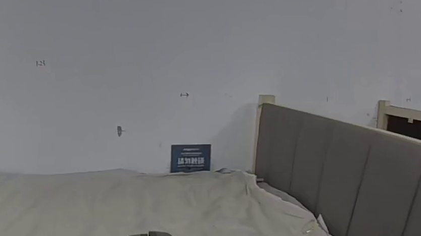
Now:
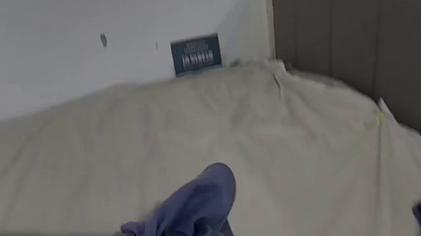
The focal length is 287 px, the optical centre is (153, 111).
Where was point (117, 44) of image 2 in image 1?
[128, 135]
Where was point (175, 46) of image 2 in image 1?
[174, 148]
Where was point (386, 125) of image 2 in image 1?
[316, 233]
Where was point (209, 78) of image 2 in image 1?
[196, 179]
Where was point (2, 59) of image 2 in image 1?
[34, 123]
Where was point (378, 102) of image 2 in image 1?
[317, 216]
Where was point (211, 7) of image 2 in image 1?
[209, 121]
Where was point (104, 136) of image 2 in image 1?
[106, 207]
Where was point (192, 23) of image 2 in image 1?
[192, 132]
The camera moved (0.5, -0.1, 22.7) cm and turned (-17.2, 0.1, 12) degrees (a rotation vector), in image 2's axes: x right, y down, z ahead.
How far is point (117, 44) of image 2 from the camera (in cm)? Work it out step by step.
Match in image 1: (128, 135)
Lens distortion: small
Without the rotation = (128, 135) rotated by (17.2, -0.1, -12) degrees = (124, 53)
Disparity in y = 53 - 44 = 9 px, too small to triangulate
Estimated depth: about 96.0 cm
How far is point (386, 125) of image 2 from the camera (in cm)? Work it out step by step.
Match in image 1: (316, 233)
Lens distortion: too large to triangulate
Estimated depth: about 42.1 cm
